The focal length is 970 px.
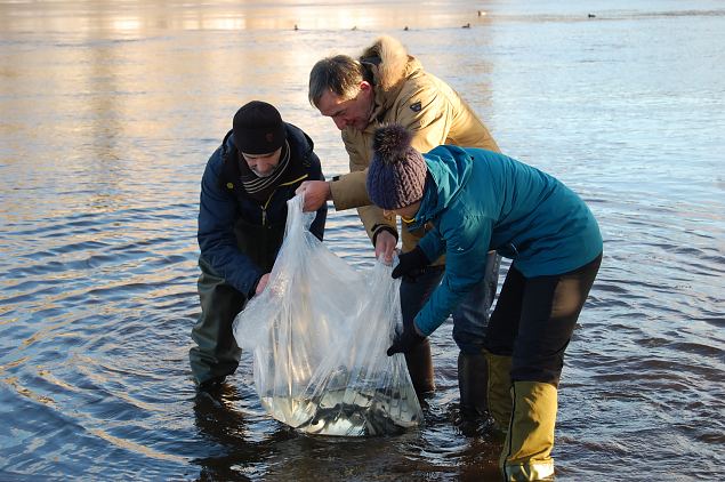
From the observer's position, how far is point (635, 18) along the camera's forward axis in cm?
3825

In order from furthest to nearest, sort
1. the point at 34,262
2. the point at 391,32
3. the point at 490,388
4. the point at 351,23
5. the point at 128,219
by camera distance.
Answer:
the point at 351,23
the point at 391,32
the point at 128,219
the point at 34,262
the point at 490,388

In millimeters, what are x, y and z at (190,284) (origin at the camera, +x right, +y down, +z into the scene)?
(-1255, 320, 7094)

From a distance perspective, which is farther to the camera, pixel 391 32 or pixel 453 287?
pixel 391 32

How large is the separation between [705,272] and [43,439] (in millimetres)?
4572

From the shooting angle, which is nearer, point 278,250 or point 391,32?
point 278,250

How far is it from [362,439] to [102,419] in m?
1.36

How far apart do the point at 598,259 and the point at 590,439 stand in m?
1.14

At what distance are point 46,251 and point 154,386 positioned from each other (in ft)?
9.36

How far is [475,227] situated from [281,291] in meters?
1.29

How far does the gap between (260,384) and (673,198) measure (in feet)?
18.4

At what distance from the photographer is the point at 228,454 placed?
4629 mm

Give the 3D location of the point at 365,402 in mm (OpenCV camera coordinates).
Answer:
(16, 767, 4629)

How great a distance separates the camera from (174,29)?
38312 millimetres

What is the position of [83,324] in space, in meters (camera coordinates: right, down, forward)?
(-1.79, 0.54, 6.27)

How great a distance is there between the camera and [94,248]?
312 inches

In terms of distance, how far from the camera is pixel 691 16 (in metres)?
38.1

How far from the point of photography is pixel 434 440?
4.68 meters

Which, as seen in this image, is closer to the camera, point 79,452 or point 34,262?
point 79,452

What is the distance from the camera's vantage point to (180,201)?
9.65 meters

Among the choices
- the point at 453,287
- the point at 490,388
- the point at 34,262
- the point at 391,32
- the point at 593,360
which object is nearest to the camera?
the point at 453,287

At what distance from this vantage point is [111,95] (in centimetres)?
1798

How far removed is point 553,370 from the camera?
151 inches
